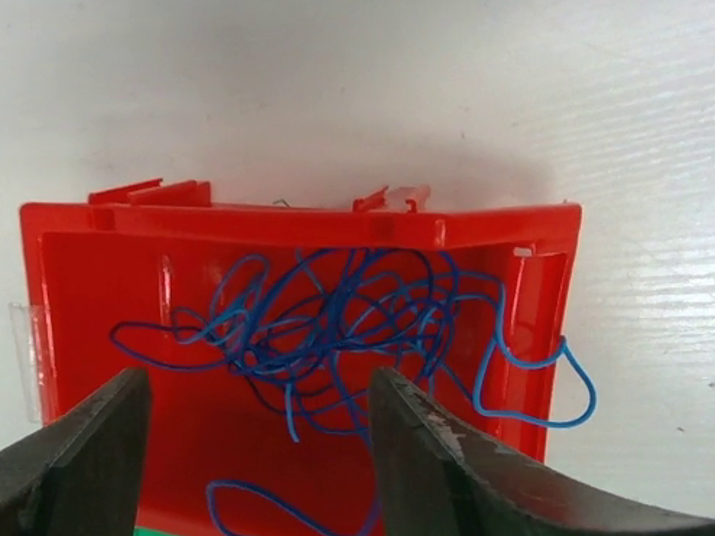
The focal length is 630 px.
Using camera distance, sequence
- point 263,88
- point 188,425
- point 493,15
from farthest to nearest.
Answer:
point 188,425
point 263,88
point 493,15

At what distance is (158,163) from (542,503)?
23.4cm

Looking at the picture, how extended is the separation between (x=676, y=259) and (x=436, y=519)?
182mm

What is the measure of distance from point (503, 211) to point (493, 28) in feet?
0.257

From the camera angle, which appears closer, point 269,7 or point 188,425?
point 269,7

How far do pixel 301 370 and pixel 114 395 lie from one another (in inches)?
6.31

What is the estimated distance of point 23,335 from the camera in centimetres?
30.4

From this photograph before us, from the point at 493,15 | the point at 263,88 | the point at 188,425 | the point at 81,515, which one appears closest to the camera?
the point at 81,515

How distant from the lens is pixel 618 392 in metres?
0.253

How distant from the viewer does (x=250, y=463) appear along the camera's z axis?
24.9 cm

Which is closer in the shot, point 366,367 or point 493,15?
point 493,15

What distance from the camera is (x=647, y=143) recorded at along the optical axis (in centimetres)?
23.0

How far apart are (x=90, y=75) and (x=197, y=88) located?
0.169 ft

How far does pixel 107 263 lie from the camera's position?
231mm

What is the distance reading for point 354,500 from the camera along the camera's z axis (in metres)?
0.231

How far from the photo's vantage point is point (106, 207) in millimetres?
190

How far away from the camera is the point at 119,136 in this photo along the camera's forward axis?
26.6 centimetres

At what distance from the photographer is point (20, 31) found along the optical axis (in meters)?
0.263

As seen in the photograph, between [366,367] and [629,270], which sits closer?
[629,270]

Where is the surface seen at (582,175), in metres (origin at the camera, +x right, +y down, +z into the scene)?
(0.078, -0.032, 0.236)

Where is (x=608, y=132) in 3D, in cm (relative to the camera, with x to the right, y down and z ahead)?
(8.5, -4.6, 23.2)

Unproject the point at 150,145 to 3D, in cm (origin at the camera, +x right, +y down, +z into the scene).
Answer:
(-9.0, -5.4, 26.4)

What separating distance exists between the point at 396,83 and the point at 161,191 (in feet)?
0.319
